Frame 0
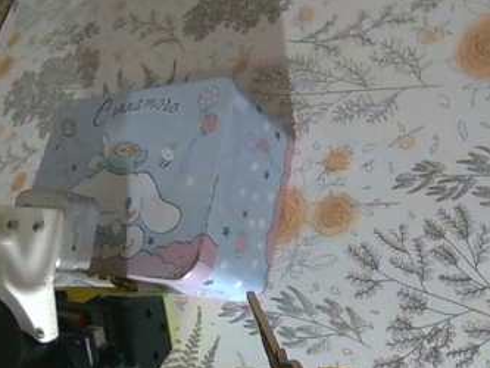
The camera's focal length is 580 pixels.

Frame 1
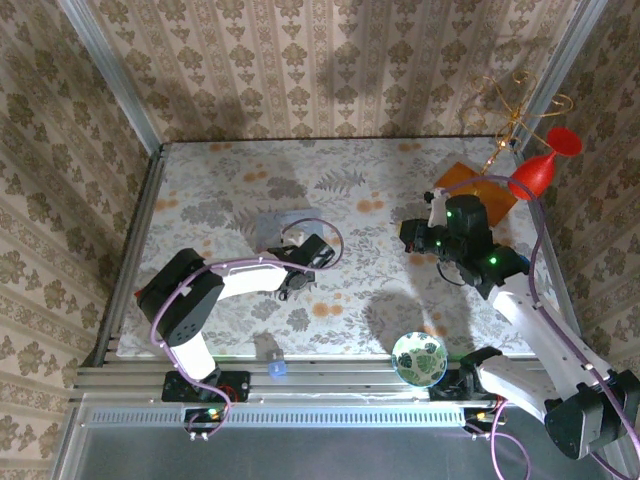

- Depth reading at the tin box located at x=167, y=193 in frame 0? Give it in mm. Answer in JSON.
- {"estimate_mm": 336}
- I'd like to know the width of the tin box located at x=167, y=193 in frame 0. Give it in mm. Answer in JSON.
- {"estimate_mm": 171}
